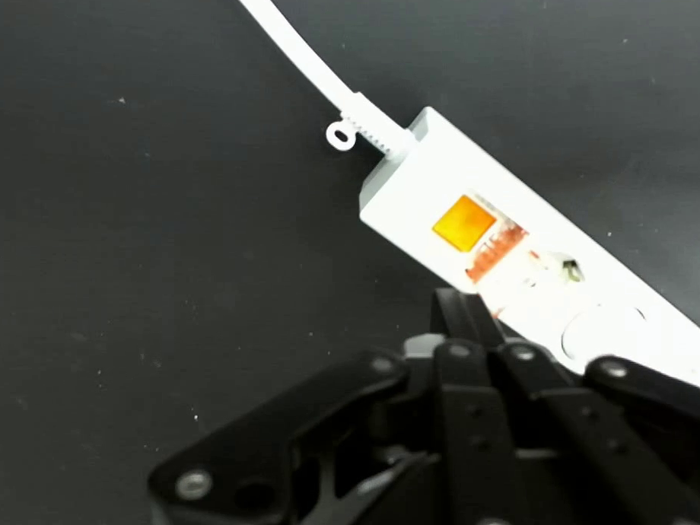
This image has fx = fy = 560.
- Judge whether the surface at x=618, y=225 lies more than 10 cm away from the camera.
= yes
- Could you estimate how far the orange button located at x=463, y=222 is from the camera in cm?
= 23.8
- Find the depth of the surface at x=641, y=275. (Unit: cm)
= 28.6
- What is the true 3D distance from the orange button located at x=463, y=222 to the surface at x=618, y=225 in cm?
= 9.0
- What's nearer the camera in this picture, the surface at x=647, y=513 or the surface at x=8, y=73?
= surface at x=647, y=513
- What is the depth value of the surface at x=637, y=217 in cm?
= 27.0
- Camera-wise, the surface at x=527, y=286 or the surface at x=378, y=491, which is closer?
= surface at x=378, y=491
